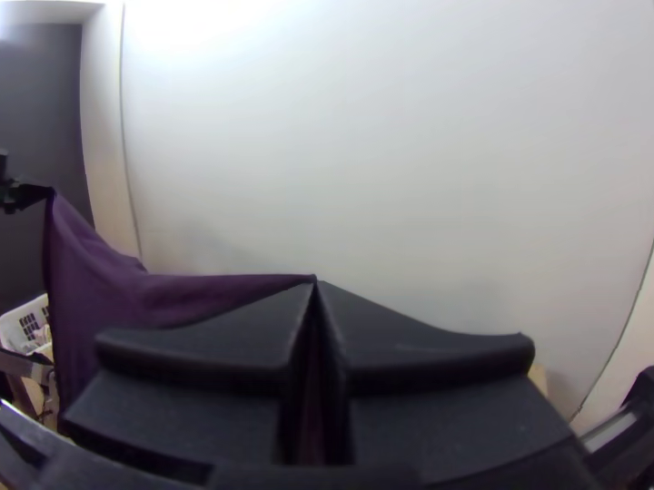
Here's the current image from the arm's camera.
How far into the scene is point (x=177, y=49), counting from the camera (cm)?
80 cm
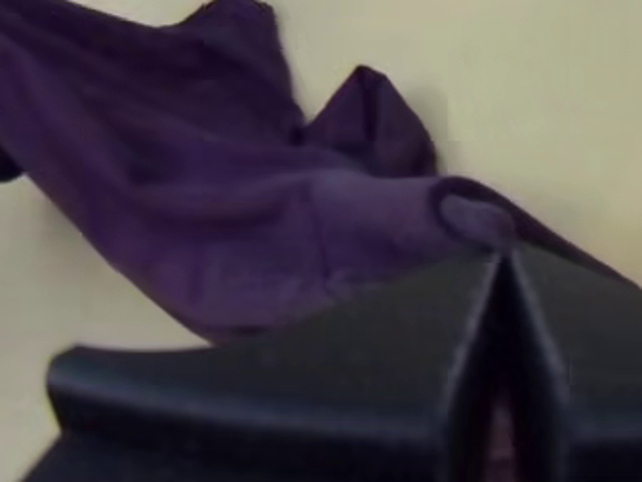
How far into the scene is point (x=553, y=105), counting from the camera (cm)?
43 cm
